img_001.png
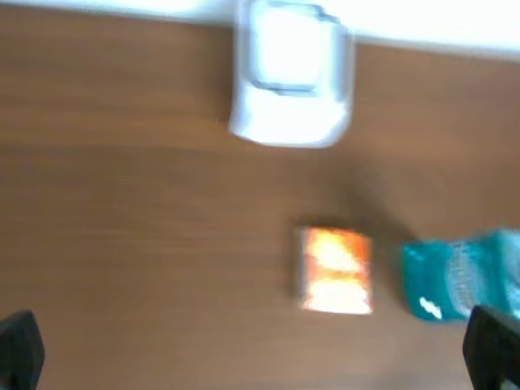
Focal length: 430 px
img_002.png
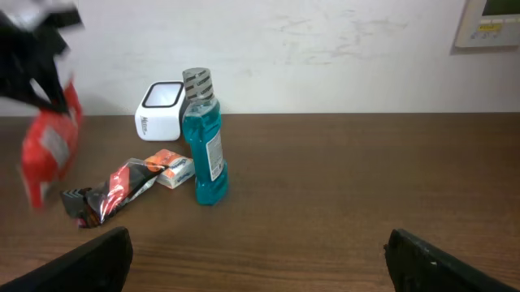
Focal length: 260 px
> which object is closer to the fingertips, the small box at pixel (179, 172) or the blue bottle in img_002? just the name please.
blue bottle
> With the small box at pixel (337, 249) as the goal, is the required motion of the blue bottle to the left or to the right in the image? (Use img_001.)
left
